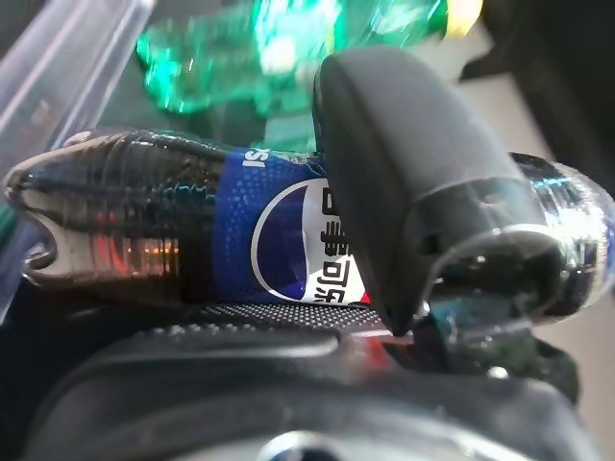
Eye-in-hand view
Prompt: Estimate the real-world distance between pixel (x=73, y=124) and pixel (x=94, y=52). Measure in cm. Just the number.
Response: 6.2

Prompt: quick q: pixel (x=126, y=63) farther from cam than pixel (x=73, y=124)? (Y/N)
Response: Y

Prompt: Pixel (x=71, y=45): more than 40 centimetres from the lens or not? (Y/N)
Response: N

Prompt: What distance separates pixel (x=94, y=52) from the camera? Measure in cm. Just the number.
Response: 19.4

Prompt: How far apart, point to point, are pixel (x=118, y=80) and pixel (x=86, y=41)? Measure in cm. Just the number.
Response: 2.9

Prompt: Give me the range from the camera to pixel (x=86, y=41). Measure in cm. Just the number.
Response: 18.8

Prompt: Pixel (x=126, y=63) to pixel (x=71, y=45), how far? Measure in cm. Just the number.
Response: 4.8

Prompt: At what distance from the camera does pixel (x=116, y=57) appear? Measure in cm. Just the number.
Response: 21.3

